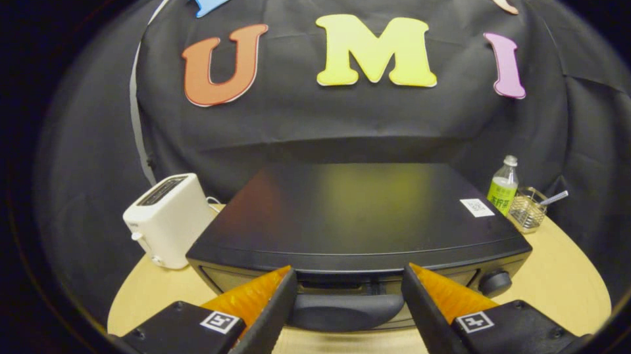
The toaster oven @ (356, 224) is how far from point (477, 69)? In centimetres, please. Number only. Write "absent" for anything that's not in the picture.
70.3
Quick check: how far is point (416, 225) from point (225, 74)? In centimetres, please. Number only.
70.3
